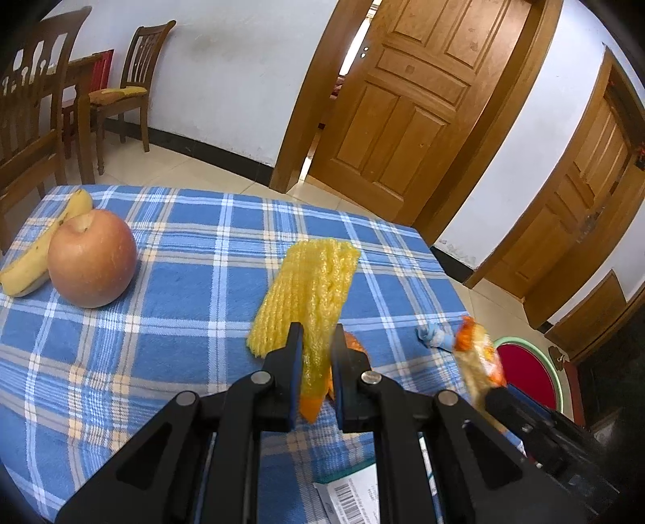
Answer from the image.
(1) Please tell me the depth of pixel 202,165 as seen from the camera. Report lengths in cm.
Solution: 132.6
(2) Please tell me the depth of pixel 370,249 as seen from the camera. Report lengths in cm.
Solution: 29.7
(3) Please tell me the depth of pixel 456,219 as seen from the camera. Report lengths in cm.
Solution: 117.5
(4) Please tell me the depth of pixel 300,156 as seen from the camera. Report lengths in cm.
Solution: 132.1
